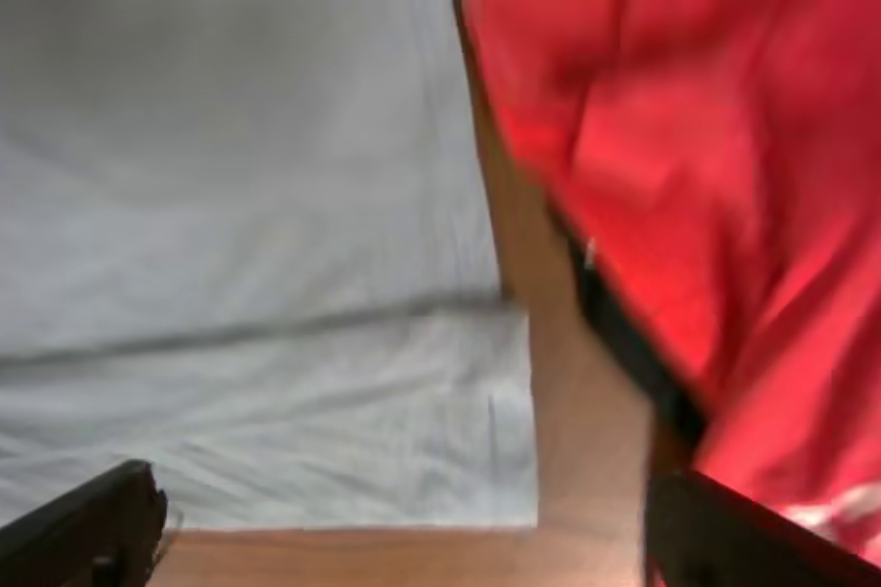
Q: What is the forward (approach-axis) distance from the jaw tips to the shirt at <739, 215>? Roughly is fine.
A: 152 millimeters in the pointing direction.
Q: how much to nudge the hand left or right for the shirt at <739, 215>
Roughly is fine.
A: Should be 144 millimeters to the right.
Q: What's the image-vertical offset of the shirt at <739, 215> from the gripper's line in the wrist camera? Roughly is fine.
A: Jog 8 millimeters up.
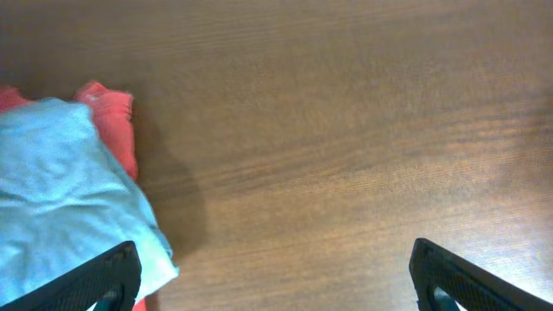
Q: What is the forward (approach-axis) distance from the jaw tips to the bunched grey-blue shirt at <60, 199>? Roughly is fine.
A: 118 millimeters in the pointing direction.
Q: how much to nudge the hand left or right for the small red shirt at <113, 122>
Roughly is fine.
A: Should be 161 millimeters to the left.
